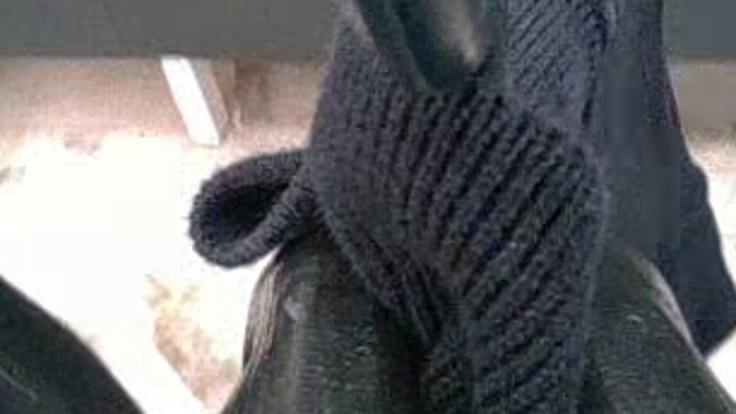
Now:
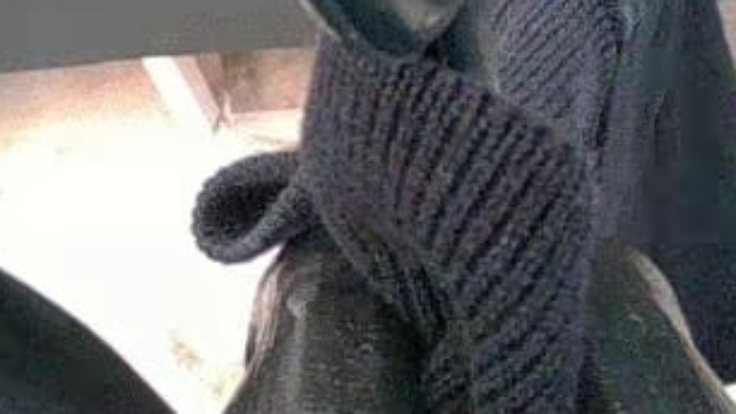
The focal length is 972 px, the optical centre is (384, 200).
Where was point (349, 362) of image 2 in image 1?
on the gripper
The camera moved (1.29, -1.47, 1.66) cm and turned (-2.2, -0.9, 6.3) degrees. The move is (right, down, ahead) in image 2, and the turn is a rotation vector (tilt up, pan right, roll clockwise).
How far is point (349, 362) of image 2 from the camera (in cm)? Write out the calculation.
Same point in image 1: it moves with the camera, so can't triangulate
Estimated depth ≈ 6.4 cm
